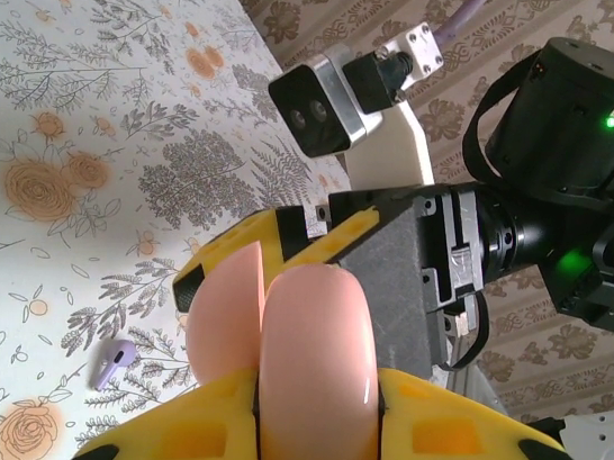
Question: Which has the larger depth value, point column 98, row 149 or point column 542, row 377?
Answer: point column 542, row 377

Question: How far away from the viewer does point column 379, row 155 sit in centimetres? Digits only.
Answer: 20.1

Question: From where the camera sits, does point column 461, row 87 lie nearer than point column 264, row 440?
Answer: No

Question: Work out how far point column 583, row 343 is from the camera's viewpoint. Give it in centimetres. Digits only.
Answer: 70.9

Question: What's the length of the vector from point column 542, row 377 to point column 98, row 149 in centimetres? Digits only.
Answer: 77.3

